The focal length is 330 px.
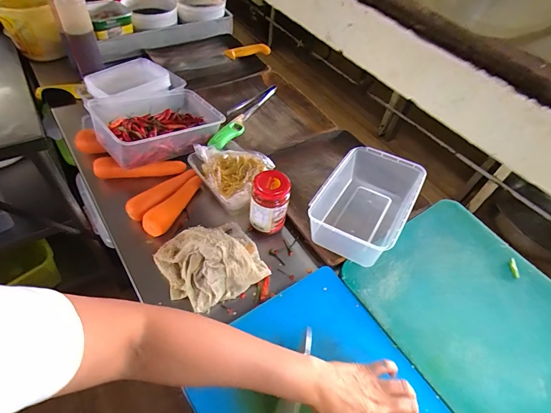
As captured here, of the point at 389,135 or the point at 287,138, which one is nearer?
the point at 287,138

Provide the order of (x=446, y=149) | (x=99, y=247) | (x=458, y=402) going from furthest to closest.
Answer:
1. (x=446, y=149)
2. (x=99, y=247)
3. (x=458, y=402)

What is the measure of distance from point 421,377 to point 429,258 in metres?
0.222

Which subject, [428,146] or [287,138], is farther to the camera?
[428,146]

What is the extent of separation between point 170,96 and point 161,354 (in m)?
0.646

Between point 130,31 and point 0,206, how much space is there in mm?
606

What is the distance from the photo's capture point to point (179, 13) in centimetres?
108.9

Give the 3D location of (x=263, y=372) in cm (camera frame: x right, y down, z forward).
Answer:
(-1.2, 17.8, 35.6)

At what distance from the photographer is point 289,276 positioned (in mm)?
605

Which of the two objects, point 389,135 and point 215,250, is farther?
point 389,135

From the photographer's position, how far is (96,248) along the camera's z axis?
1.070 meters

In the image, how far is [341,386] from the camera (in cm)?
38.4

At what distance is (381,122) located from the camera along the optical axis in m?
2.200

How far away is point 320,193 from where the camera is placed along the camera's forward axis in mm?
624

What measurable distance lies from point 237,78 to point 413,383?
34.10 inches

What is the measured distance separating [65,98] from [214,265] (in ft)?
2.049

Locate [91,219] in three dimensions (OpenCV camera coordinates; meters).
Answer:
(-0.580, 0.042, 1.042)

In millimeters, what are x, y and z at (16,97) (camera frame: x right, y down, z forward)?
(-656, -276, 838)

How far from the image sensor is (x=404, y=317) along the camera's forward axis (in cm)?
55.9

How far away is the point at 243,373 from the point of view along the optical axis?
351 mm

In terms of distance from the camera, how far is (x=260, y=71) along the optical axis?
100.9 centimetres

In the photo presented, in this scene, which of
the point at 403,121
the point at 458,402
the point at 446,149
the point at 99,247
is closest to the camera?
the point at 458,402

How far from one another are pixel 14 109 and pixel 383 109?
6.229 feet
